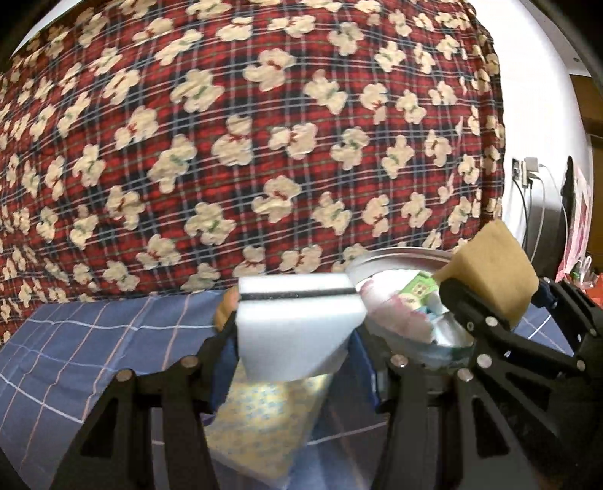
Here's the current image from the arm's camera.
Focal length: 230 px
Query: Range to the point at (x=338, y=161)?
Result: roughly 36.0 cm
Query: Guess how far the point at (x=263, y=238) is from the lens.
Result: roughly 37.2 cm
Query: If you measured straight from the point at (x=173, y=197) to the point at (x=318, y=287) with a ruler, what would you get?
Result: roughly 29.7 cm
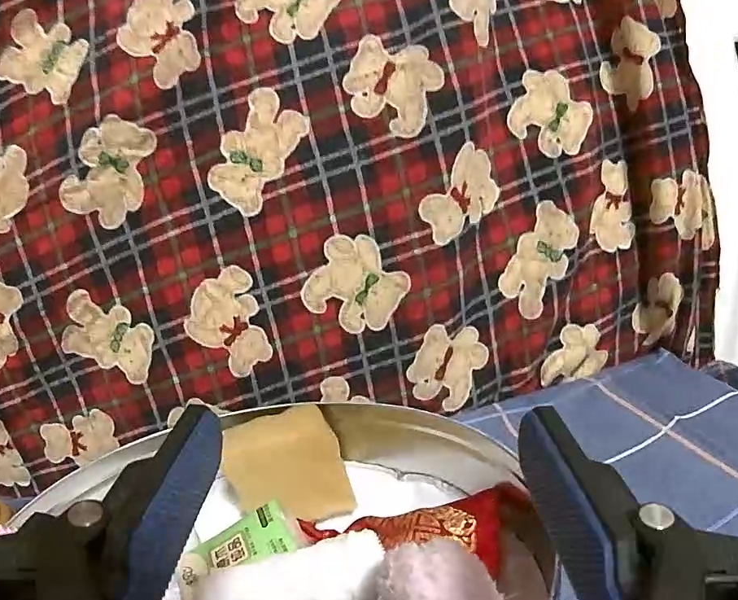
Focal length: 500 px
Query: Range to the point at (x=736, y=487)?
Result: roughly 21.9 cm
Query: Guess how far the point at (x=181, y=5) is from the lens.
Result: roughly 28.0 cm
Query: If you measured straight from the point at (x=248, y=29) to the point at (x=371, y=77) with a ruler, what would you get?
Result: roughly 9.4 cm
